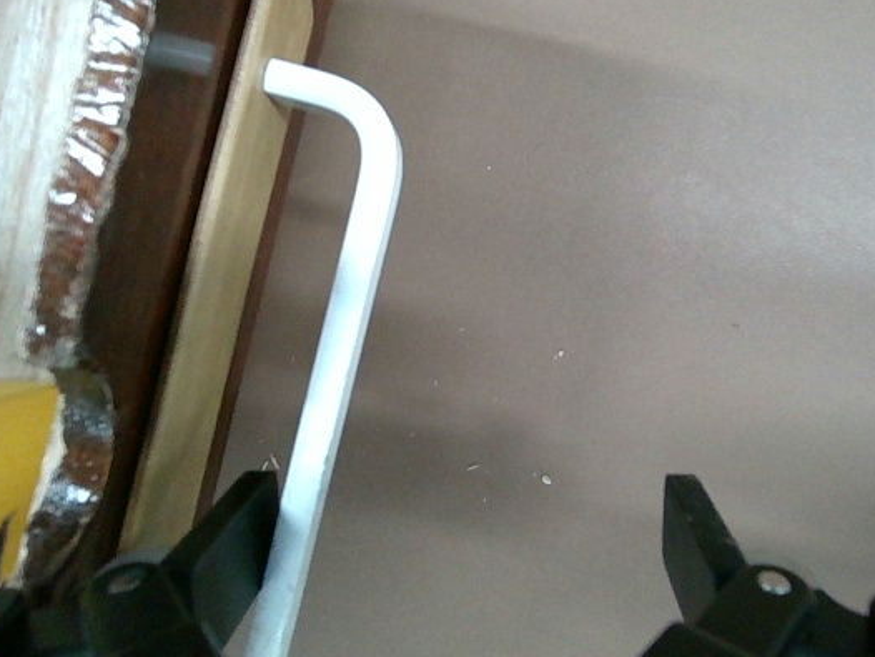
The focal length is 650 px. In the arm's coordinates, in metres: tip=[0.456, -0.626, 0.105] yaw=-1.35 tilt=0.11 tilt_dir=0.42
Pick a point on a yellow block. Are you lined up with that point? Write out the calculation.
Yellow block: pixel (15, 411)
Where the gripper would land: (497, 414)
Gap right in the image ~ -0.071 m
Gap up in the image ~ 0.037 m
Image right, in the arm's axes = (cos(yaw), sin(yaw)) = (cos(-1.35), sin(-1.35)) = (0.219, -0.976)
Image up, in the arm's axes = (-sin(yaw), cos(yaw)) = (0.976, 0.219)
Move = gap right * image right + gap up * image up = -0.071 * (0.219, -0.976) + 0.037 * (0.976, 0.219) = (0.021, 0.077) m
Goal = tip + move = (0.456, -0.626) + (0.021, 0.077) = (0.477, -0.549) m
Length of the move = sqrt(0.021**2 + 0.077**2) = 0.080 m
Lined up (within 0.02 m)? 0.080 >= 0.02, so no
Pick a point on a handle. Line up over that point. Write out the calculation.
Handle: pixel (293, 83)
Where the gripper would land: (497, 414)
Gap right in the image ~ -0.034 m
Gap up in the image ~ 0.101 m
Image right, in the arm's axes = (cos(yaw), sin(yaw)) = (cos(-1.35), sin(-1.35)) = (0.219, -0.976)
Image up, in the arm's axes = (-sin(yaw), cos(yaw)) = (0.976, 0.219)
Move = gap right * image right + gap up * image up = -0.034 * (0.219, -0.976) + 0.101 * (0.976, 0.219) = (0.091, 0.055) m
Goal = tip + move = (0.456, -0.626) + (0.091, 0.055) = (0.547, -0.571) m
Length of the move = sqrt(0.091**2 + 0.055**2) = 0.106 m
Lined up already (within 0.02 m)? 0.106 >= 0.02, so no
